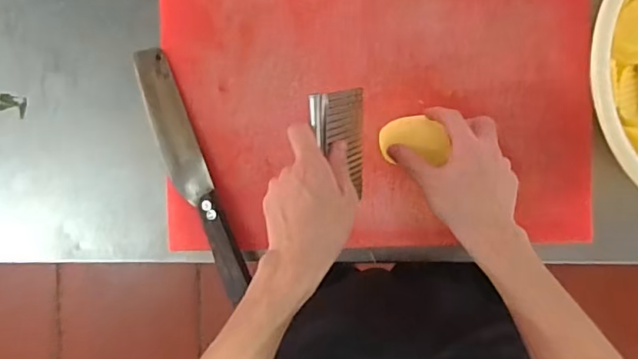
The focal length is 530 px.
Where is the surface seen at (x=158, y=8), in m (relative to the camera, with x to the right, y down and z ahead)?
(-0.197, -0.211, 0.636)

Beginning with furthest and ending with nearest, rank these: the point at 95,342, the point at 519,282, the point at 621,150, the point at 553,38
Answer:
the point at 95,342, the point at 553,38, the point at 621,150, the point at 519,282

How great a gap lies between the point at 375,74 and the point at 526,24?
0.18m

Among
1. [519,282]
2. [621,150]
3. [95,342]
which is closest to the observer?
[519,282]

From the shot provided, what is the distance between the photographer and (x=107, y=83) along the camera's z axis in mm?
650

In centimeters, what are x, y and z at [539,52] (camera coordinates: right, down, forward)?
(24.9, -14.4, 59.2)

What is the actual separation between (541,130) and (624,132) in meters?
0.10

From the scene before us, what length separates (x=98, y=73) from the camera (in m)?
0.65

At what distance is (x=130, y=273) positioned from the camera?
5.200ft

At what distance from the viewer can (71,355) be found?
1.57m

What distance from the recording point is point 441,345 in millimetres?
488

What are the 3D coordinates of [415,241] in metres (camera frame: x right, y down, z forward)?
(0.114, 0.073, 0.629)

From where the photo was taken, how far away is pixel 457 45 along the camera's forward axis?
23.89 inches

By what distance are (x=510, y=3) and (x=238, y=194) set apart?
1.265 feet

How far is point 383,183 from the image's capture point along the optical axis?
62.6 cm

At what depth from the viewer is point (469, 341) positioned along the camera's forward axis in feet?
1.64

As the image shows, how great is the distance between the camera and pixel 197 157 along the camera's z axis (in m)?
0.63

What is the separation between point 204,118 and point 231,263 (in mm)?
175

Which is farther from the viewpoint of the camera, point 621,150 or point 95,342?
point 95,342

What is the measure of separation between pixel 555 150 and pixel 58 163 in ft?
1.98

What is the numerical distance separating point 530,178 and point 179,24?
449 millimetres

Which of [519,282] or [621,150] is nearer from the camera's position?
[519,282]

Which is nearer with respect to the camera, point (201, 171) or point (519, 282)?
point (519, 282)
